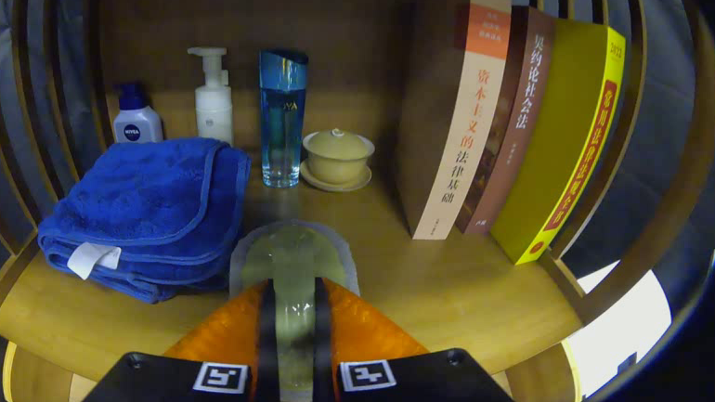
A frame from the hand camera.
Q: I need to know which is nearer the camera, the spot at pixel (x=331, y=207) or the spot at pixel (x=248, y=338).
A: spot at pixel (x=248, y=338)
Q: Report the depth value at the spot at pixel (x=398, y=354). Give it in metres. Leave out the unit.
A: 0.084
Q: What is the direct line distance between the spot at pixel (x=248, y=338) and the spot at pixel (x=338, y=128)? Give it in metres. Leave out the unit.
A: 0.369
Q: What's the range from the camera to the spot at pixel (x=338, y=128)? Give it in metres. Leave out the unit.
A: 0.416
